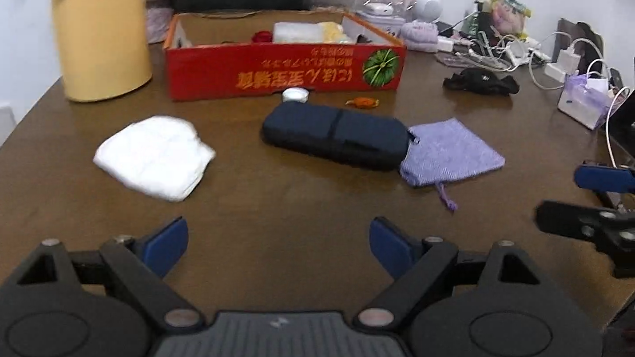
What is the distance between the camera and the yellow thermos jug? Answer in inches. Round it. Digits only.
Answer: 13
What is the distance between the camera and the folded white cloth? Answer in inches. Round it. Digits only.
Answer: 10
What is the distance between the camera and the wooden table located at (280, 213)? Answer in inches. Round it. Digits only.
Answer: 10
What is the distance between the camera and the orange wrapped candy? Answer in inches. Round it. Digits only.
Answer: 16
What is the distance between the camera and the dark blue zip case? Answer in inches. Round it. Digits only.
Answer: 12
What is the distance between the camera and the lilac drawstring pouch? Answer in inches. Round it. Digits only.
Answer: 12
